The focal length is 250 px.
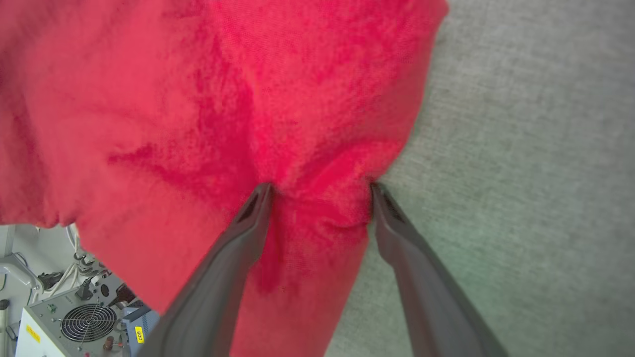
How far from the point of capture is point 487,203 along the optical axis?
87mm

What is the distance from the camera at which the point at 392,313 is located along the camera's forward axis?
106mm

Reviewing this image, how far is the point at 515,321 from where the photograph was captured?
89mm

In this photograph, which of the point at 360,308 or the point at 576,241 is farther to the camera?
the point at 360,308

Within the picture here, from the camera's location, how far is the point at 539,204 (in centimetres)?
8.1

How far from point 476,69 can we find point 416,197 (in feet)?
0.164

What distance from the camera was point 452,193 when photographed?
9.2 centimetres

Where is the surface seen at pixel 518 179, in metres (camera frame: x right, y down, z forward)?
(0.069, 0.001, 0.082)

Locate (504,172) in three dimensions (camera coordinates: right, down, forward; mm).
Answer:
(65, -1, 84)

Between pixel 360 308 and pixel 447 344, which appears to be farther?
pixel 360 308

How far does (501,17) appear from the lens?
7.9 centimetres

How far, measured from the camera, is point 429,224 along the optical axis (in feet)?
0.317

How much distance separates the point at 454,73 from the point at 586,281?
0.086m

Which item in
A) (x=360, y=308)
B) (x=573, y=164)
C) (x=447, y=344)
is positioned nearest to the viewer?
(x=447, y=344)

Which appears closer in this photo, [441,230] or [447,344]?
[447,344]

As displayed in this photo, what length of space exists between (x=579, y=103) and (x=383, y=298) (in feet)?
0.327

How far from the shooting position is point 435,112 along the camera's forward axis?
8.9cm

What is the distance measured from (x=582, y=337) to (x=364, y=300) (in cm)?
8.1

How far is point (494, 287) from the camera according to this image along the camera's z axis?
0.293 feet

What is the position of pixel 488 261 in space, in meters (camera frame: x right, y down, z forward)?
(0.064, 0.031, 0.089)

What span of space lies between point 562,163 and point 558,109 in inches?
0.71

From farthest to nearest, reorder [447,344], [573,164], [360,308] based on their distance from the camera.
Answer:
[360,308], [573,164], [447,344]
